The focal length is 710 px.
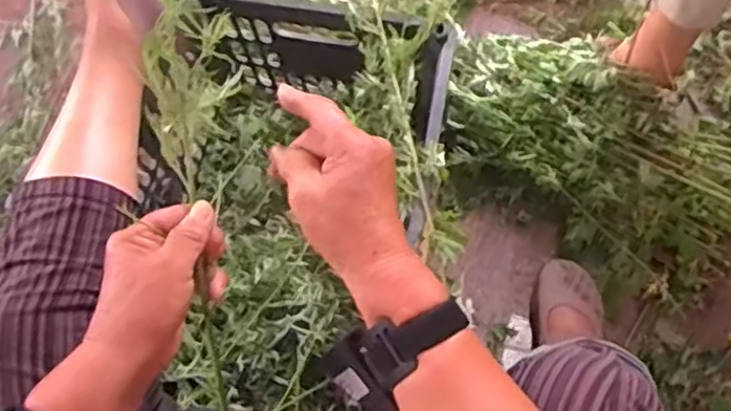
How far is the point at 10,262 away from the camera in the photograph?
0.632 meters

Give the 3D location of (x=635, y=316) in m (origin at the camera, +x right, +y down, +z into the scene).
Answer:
(0.365, 0.149, 0.955)

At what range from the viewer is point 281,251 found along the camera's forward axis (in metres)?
0.874

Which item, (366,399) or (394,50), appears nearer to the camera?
(366,399)

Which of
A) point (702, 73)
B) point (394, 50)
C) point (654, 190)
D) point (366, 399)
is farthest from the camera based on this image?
point (702, 73)

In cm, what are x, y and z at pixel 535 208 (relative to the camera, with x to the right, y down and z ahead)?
(24.0, 0.4, 99.9)

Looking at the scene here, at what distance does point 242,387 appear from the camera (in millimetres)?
840

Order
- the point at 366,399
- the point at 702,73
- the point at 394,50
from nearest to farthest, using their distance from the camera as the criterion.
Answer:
the point at 366,399, the point at 394,50, the point at 702,73

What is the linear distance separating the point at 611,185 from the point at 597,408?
1.762 feet

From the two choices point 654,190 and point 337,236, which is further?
point 654,190

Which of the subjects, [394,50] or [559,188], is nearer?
[394,50]

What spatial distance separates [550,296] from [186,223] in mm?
591

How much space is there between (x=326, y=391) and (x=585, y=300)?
361 mm

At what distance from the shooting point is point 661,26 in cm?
89.2

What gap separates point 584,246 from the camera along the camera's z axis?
98.2cm

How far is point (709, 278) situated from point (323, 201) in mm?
688

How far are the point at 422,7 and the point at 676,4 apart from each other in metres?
0.309

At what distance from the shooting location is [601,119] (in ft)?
3.119

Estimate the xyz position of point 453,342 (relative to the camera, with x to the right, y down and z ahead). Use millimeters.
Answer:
(53, 81, 423)

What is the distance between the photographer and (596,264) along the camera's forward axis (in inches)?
38.24

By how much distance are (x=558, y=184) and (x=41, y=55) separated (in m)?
0.873

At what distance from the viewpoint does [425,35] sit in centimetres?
78.9

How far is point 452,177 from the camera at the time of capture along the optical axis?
1026 mm
